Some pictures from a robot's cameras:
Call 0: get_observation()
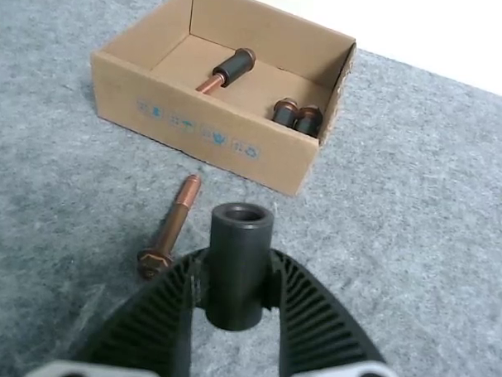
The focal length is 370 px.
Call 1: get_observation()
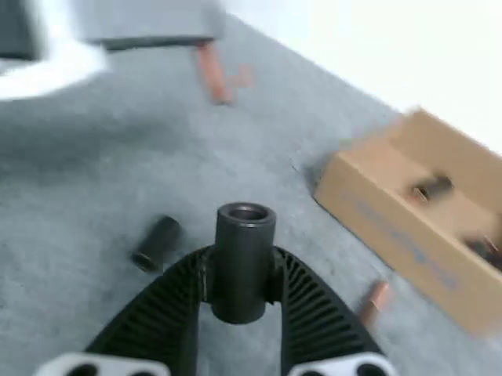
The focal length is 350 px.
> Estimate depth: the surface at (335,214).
0.29 m
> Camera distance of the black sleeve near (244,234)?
0.11 m
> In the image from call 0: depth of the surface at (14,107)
0.26 m
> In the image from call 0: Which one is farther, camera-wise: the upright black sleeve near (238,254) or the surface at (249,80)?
the surface at (249,80)
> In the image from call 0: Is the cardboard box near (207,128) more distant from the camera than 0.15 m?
yes
